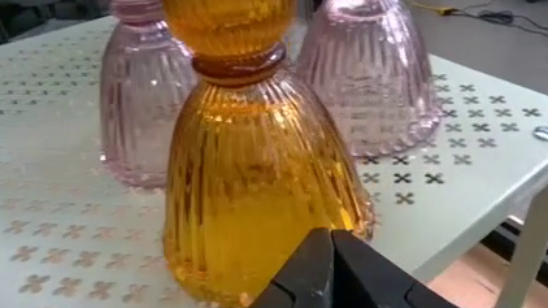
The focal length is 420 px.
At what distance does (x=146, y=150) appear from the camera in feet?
0.566

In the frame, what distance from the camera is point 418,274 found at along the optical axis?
123 millimetres

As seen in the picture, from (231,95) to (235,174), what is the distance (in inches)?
0.83

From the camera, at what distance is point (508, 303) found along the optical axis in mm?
256

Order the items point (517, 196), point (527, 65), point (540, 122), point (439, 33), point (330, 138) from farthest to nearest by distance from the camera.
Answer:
1. point (439, 33)
2. point (527, 65)
3. point (540, 122)
4. point (517, 196)
5. point (330, 138)

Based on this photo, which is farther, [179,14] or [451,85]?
[451,85]

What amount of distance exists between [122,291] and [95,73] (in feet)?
0.568

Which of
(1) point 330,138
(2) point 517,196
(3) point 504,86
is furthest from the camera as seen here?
(3) point 504,86

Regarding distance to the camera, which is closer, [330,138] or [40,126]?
[330,138]

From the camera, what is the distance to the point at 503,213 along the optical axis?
144 mm

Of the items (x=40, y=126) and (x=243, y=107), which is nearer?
(x=243, y=107)

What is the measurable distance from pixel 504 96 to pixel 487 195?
7.2 cm

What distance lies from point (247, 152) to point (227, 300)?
0.043 meters

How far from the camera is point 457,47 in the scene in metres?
2.606

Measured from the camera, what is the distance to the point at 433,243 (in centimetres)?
12.8

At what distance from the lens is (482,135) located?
16.9 cm

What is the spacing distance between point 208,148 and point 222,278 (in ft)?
0.121

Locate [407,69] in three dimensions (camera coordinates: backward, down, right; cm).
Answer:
(-16.2, -3.2, 5.2)

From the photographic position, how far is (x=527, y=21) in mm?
2790

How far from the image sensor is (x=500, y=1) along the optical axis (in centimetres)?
310.1

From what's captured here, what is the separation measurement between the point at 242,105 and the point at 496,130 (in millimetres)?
117

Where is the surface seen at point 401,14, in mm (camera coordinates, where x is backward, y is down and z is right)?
(-161, -53, 49)

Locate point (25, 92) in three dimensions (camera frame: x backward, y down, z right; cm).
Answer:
(-25.2, -3.5, -14.2)
